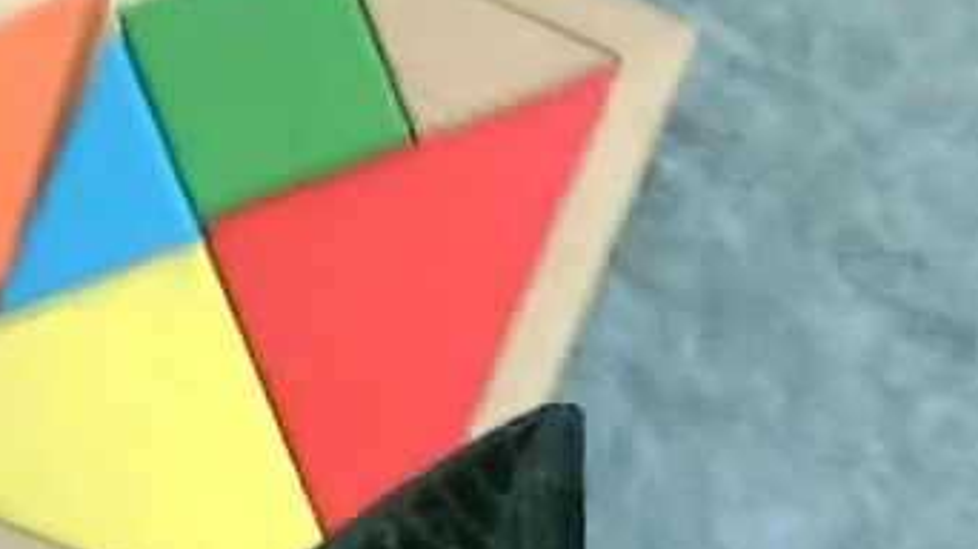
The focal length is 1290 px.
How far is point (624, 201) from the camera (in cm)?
20.5
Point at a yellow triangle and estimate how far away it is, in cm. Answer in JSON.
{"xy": [64, 413], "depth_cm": 19.4}
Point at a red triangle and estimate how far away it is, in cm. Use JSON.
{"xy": [418, 267], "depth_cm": 20.0}
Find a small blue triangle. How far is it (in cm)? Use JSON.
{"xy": [104, 184], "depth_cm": 19.6}
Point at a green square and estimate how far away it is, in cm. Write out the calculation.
Location: (264, 70)
Edges: (157, 117), (372, 31)
Span in the image = sqrt((372 - 157)**2 + (117 - 31)**2) = 232 px
True span ~ 3.5 cm
Distance = focal length * true span / span in the image = 1290 * 3.5 / 232 = 19.5 cm
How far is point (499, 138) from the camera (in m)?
0.203
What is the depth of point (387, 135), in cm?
20.0
